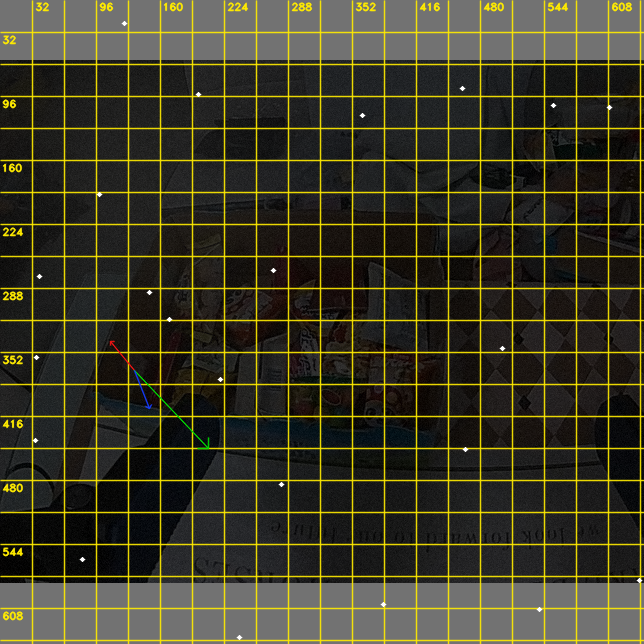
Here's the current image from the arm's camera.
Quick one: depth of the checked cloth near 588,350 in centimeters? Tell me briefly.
46.3 cm, roughly.
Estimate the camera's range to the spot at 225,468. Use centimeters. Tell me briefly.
Roughly 45.7 cm from the viewpoint.
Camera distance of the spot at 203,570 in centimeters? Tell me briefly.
39.8 cm.
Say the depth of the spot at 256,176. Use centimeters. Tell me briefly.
Roughly 117.1 cm from the viewpoint.
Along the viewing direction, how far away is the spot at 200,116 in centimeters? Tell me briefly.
132.4 cm.
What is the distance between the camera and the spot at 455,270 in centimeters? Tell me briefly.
I'd say 117.4 cm.
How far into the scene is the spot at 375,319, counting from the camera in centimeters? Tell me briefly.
Approximately 46.1 cm.
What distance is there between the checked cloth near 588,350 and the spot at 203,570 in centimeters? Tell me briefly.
The distance is about 47.6 cm.
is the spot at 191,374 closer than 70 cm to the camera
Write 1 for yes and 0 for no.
1
